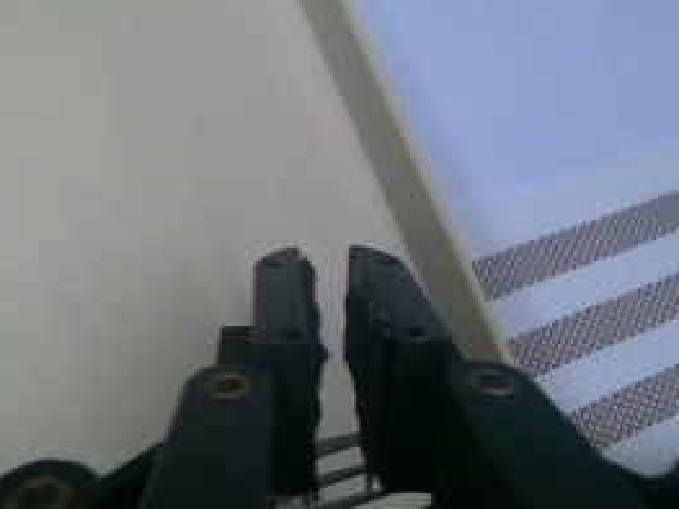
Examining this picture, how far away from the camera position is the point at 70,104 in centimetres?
13.6

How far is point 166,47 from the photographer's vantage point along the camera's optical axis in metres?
0.148

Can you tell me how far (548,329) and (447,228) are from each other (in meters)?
0.044

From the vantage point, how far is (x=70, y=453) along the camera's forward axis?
0.114 meters

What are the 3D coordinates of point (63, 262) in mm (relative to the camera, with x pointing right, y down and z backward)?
(-65, 2, -125)

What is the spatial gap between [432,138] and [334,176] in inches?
1.40

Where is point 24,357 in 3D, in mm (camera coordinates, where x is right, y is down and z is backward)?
(-70, 23, -116)

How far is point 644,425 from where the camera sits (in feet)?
0.525

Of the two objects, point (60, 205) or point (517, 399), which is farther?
point (60, 205)

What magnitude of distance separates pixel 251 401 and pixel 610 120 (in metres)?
0.170

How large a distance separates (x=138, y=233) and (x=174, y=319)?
2.3 cm

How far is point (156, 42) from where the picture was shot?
0.148m

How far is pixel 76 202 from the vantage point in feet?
0.424

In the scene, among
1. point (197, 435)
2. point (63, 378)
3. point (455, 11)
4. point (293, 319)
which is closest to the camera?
point (197, 435)

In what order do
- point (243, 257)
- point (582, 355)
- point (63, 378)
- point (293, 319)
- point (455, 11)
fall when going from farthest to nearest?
point (455, 11), point (582, 355), point (243, 257), point (63, 378), point (293, 319)

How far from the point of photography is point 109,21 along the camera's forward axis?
145mm

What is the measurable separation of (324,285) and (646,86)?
0.449ft

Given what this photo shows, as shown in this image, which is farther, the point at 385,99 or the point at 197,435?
the point at 385,99

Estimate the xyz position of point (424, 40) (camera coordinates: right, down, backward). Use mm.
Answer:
(26, -67, -179)

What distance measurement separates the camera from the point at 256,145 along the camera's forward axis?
148 millimetres

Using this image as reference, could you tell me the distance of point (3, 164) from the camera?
0.127m
